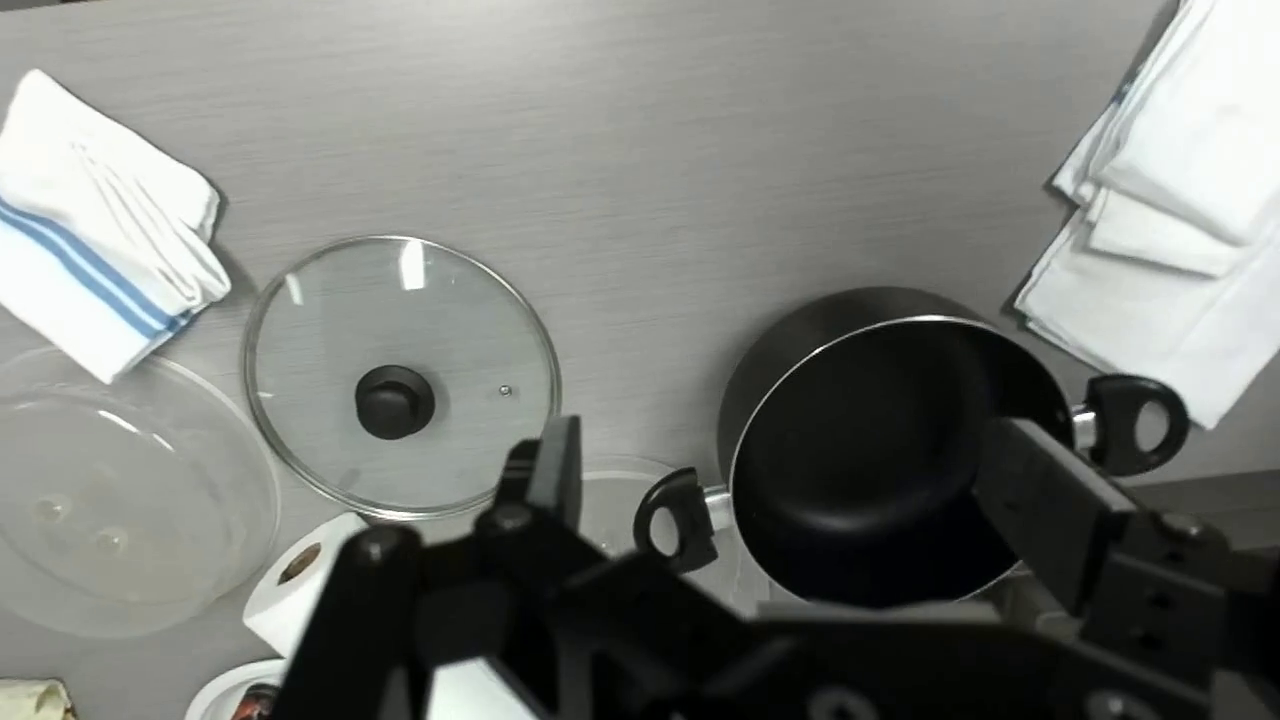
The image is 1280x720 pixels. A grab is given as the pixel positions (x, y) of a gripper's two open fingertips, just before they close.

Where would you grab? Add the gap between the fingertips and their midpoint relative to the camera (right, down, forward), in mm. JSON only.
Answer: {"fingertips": [[352, 365], [445, 420]], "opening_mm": 79, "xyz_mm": [-182, 23, 556]}

